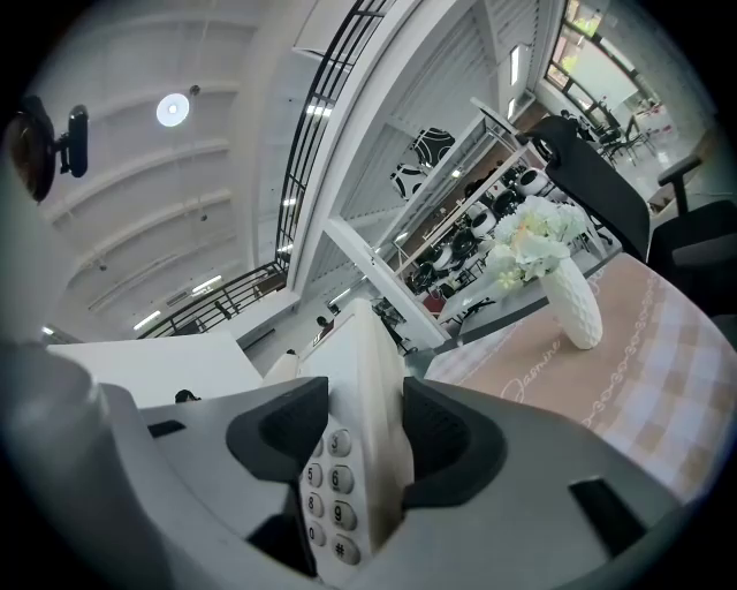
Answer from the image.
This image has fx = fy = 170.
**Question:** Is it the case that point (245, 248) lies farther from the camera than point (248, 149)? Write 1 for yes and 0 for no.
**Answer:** 1

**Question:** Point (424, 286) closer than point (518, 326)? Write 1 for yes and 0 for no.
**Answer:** 0

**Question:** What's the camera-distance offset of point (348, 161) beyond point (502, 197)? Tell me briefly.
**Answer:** Estimated 0.43 m.

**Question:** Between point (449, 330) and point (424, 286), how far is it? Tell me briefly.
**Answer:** About 1.15 m, straight-line.

